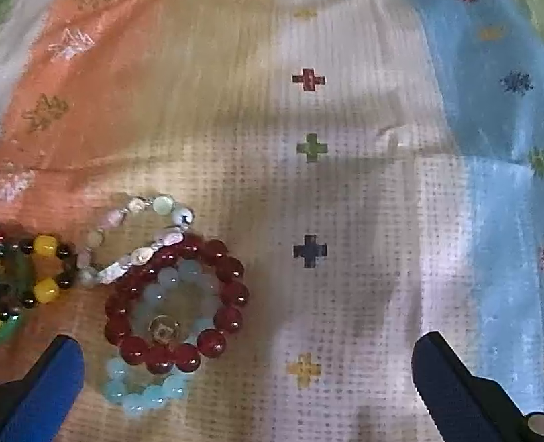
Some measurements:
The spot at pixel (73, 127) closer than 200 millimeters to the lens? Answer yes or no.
No.
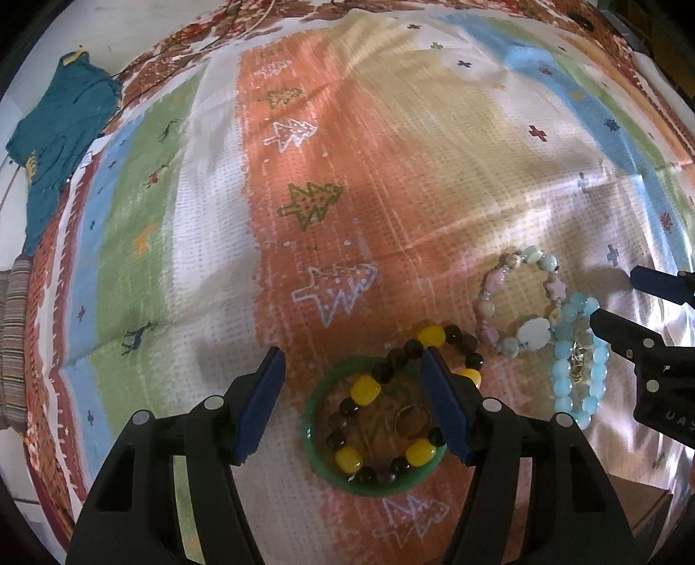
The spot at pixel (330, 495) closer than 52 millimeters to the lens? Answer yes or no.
No.
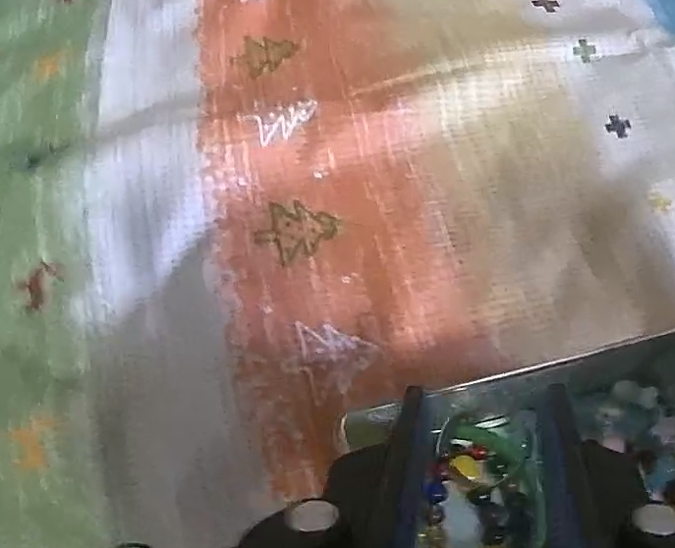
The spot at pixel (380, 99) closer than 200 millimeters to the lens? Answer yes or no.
No.
